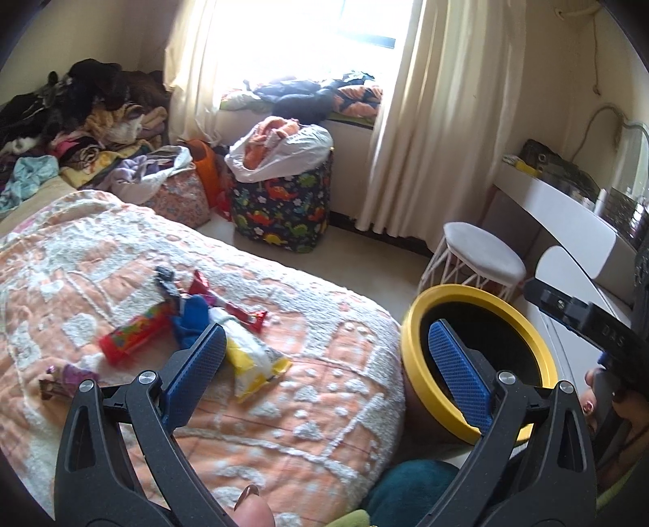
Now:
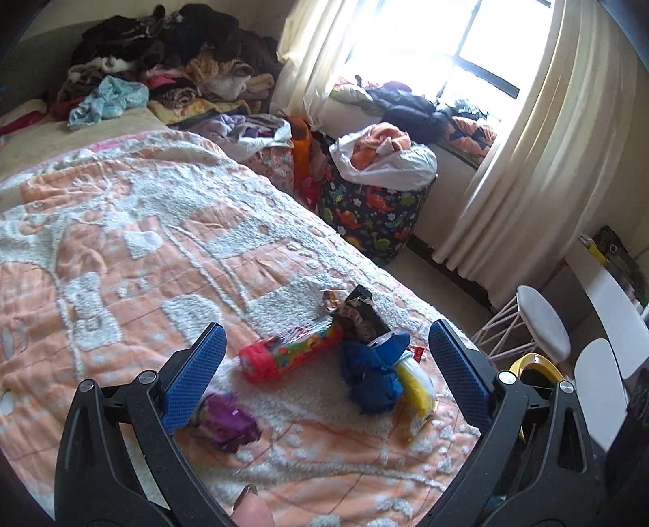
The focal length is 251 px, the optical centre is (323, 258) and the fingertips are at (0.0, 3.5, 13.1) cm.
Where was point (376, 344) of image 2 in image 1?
[182, 312]
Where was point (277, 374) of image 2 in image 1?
[122, 354]
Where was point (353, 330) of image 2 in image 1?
[177, 308]
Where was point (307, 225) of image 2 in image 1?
[166, 235]
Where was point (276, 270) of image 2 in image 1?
[132, 278]
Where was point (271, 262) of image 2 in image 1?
[130, 273]
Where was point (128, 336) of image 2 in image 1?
[44, 353]
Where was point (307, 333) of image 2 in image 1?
[139, 318]
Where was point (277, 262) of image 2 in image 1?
[134, 272]
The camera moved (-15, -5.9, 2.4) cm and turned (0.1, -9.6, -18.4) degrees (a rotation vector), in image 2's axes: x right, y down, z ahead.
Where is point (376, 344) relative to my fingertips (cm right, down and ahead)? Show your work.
Same point in image 1: (182, 312)
Lens distortion: too large to triangulate
Depth ≈ 19.4 cm
Right of the camera ≈ 4.3 cm
Down from the camera ≈ 7.1 cm
From the fingertips = (right, down, depth) − fingertips = (4.3, 7.1, 19.4) − (0.0, 3.5, 13.1) = (4.3, 3.6, 6.3) cm
Between the fingers? no
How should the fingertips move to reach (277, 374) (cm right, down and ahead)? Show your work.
Same point in image 1: (122, 354)
Lens distortion: too large to triangulate
Depth ≈ 17.4 cm
Right of the camera ≈ -3.6 cm
Down from the camera ≈ 8.9 cm
From the fingertips = (right, down, depth) − fingertips = (-3.6, 8.9, 17.4) − (0.0, 3.5, 13.1) = (-3.6, 5.4, 4.3) cm
Between the fingers? no
